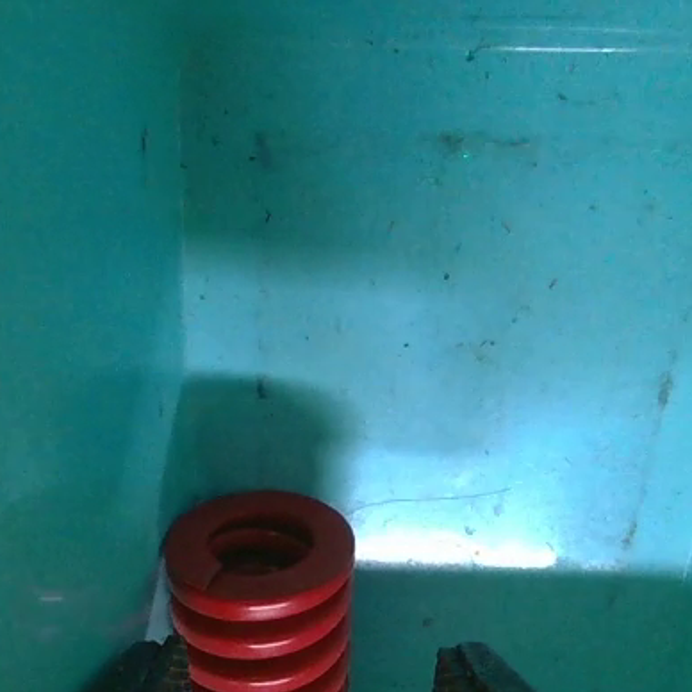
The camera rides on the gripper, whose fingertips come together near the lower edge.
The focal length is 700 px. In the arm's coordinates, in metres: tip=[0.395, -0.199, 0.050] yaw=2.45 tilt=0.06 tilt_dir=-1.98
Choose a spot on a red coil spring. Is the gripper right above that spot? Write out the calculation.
Red coil spring: at (259, 660)
Going straight down, the gripper lands at: (319, 632)
Error right in the image ≈ -0.009 m
Error up in the image ≈ -0.005 m
Image right, in the arm's axes = (cos(yaw), sin(yaw)) = (cos(2.45), sin(2.45)) = (-0.770, 0.638)
Image up, in the arm's axes = (-sin(yaw), cos(yaw)) = (-0.638, -0.770)
Move = error right × image right + error up × image up = -0.009 × (-0.770, 0.638) + (-0.005) × (-0.638, -0.770) = (0.010, -0.002) m
New position = tip + move = (0.395, -0.199) + (0.010, -0.002) = (0.405, -0.201) m
Distance to move = √(0.010² + (-0.002)²) = 0.010 m
Lined up (within 0.02 m)? 0.010 < 0.02, so yes
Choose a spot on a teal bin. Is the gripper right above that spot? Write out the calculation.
Teal bin: at (502, 277)
Going straight down, the gripper lands at: (319, 632)
Error right in the image ≈ 0.028 m
Error up in the image ≈ 0.049 m
Image right, in the arm's axes = (cos(yaw), sin(yaw)) = (cos(2.45), sin(2.45)) = (-0.770, 0.638)
Image up, in the arm's axes = (-sin(yaw), cos(yaw)) = (-0.638, -0.770)
Move = error right × image right + error up × image up = 0.028 × (-0.770, 0.638) + 0.049 × (-0.638, -0.770) = (-0.053, -0.020) m
New position = tip + move = (0.395, -0.199) + (-0.053, -0.020) = (0.342, -0.219) m
Distance to move = √((-0.053)² + (-0.020)²) = 0.057 m
Lined up (within 0.02 m)? 0.057 ≥ 0.02, so no
